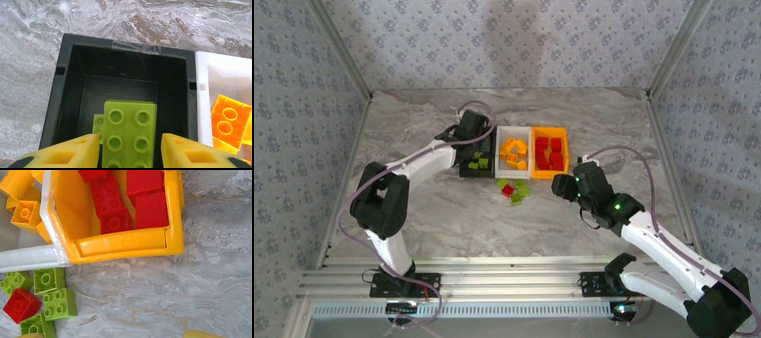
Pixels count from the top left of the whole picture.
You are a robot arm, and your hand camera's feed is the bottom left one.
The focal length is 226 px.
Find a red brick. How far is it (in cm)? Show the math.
Location: (21, 305)
Endpoints: (11, 318), (32, 294)
Size in pixels = sqrt((32 - 11)^2 + (318 - 294)^2) = 32 px
Actual size: about 3.8 cm
Distance = focal length * actual size / size in pixels = 226 * 3.8 / 32 = 26.8 cm
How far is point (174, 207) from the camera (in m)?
0.186
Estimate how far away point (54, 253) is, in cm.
24.8
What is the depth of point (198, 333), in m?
0.086
